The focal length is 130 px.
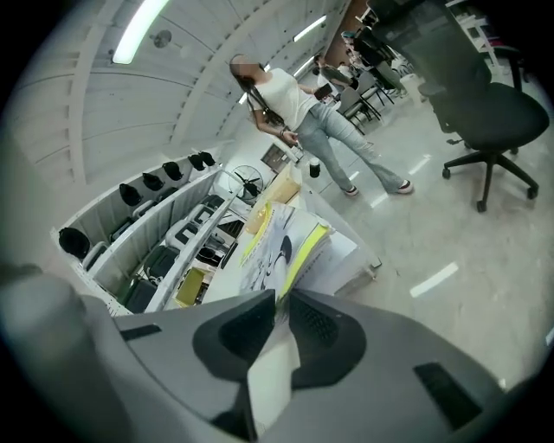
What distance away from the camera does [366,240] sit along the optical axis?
88.4 cm

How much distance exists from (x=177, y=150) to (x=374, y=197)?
11.188 ft

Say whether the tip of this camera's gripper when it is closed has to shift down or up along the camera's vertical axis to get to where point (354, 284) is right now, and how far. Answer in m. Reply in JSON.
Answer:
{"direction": "down", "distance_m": 0.345}

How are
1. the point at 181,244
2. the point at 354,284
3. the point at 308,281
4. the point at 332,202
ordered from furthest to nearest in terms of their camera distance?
the point at 332,202
the point at 181,244
the point at 354,284
the point at 308,281

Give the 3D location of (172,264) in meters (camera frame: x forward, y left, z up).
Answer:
(0.817, 0.820, -0.305)

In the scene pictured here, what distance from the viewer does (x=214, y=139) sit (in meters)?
3.351

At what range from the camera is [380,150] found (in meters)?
1.263

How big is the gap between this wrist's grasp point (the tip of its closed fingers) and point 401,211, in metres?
1.099

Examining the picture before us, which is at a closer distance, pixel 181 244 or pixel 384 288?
pixel 384 288

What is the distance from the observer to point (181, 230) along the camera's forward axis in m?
1.030

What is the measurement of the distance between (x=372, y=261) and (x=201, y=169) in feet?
6.588

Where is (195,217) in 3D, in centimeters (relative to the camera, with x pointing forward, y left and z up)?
(120.9, 86.8, 7.3)

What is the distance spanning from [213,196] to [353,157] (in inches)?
83.06

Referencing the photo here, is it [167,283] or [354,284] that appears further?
[354,284]

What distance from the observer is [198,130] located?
2.494m

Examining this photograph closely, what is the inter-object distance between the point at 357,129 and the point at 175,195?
283.1 centimetres

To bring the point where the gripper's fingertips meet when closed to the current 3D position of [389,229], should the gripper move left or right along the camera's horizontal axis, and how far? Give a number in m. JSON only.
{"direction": "right", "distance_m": 0.781}

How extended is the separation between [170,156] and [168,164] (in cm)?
138.0

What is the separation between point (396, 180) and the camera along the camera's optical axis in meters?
0.782

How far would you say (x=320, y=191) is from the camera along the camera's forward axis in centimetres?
202.3

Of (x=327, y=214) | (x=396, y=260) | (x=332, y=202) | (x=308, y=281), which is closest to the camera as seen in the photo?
(x=308, y=281)

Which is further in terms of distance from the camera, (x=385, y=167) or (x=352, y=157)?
(x=352, y=157)

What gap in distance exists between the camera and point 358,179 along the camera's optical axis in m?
1.365

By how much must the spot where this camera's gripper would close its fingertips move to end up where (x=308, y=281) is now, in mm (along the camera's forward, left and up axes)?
(6, -34, 1)

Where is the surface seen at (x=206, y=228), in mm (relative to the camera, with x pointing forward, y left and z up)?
(1041, 630, -36)

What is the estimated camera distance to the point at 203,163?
1.563 metres

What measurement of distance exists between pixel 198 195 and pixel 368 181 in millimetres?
2110
